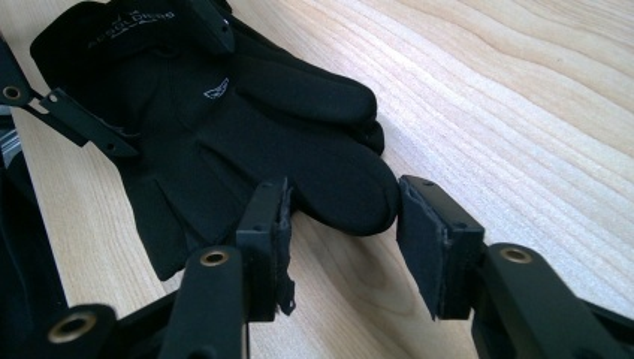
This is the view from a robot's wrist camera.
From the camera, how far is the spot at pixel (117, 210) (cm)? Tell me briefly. Roughly 16.1cm.
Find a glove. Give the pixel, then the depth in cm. (225, 127), 13.1cm
